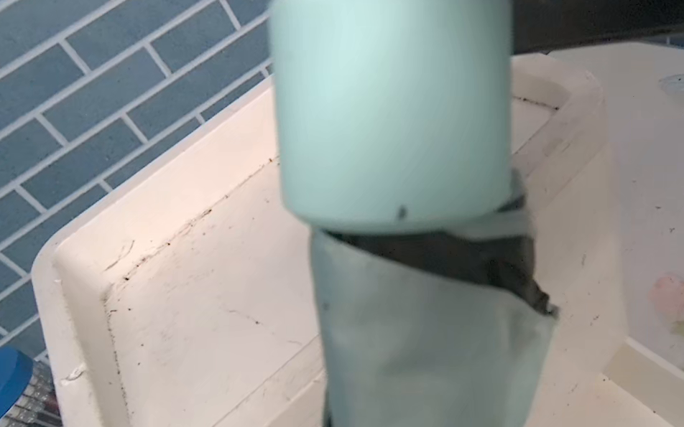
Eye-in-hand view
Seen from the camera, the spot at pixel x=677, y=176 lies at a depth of 45.4 centimetres.
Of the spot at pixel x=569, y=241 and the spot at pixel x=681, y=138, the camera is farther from the spot at pixel x=681, y=138.
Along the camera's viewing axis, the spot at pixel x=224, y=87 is 58.3 centimetres out.
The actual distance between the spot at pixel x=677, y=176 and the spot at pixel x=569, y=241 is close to 33.1 centimetres.
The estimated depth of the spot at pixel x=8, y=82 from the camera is 50.8 centimetres.
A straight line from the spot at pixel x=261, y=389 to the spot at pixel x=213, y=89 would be 45.2 centimetres long.
